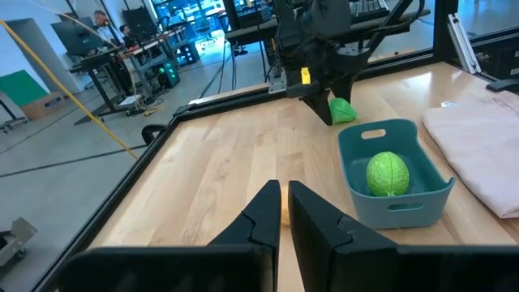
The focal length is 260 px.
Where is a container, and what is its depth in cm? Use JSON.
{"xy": [409, 210], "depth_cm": 26.6}
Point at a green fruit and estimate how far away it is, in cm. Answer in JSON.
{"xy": [386, 171], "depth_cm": 30.7}
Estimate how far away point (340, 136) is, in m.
0.380
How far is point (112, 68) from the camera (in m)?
3.893
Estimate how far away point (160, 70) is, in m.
4.390
